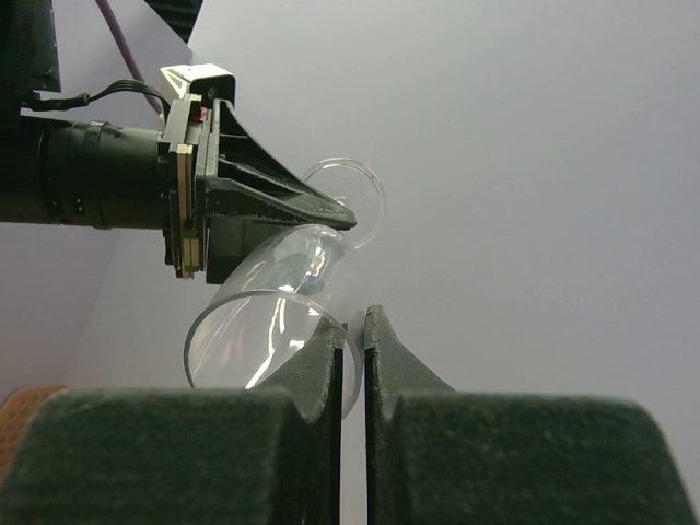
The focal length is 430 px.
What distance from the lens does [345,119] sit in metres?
0.701

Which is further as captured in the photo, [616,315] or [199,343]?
[616,315]

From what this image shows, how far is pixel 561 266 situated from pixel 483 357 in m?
0.166

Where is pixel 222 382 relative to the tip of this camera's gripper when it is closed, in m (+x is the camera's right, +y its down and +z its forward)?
(-0.043, 0.021, -0.010)

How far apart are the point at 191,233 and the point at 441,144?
518mm

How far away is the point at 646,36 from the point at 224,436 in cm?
78.4

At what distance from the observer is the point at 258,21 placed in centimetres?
76.7

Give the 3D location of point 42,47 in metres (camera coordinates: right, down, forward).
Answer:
(-0.150, -0.105, 0.203)

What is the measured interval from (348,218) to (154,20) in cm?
69.6

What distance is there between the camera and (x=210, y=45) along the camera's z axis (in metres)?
0.783

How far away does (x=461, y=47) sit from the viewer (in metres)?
0.668

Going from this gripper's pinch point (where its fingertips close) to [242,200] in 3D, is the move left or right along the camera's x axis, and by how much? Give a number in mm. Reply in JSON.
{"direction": "left", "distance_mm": 55}

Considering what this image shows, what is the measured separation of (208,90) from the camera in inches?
11.69

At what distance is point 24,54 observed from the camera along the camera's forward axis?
19.6cm

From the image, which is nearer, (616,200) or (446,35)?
(616,200)

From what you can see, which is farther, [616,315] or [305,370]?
[616,315]

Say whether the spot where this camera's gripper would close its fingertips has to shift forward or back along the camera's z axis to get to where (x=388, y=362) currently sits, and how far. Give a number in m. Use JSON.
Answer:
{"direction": "back", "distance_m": 0.056}

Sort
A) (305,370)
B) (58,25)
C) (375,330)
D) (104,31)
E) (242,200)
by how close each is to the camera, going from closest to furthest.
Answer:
(305,370), (375,330), (242,200), (58,25), (104,31)

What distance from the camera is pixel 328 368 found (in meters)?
0.090

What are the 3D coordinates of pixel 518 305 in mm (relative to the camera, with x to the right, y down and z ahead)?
(227, 52, 602)

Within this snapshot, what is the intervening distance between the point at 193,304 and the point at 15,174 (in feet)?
1.765

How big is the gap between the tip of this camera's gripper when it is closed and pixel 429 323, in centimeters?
49.5

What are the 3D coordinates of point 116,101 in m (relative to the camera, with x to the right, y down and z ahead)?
(-0.384, -0.267, 0.677)

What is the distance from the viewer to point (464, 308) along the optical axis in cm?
62.0

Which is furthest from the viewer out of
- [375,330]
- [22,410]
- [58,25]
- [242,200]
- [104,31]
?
[22,410]

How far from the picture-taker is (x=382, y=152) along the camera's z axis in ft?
2.222

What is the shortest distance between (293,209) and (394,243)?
0.443 m
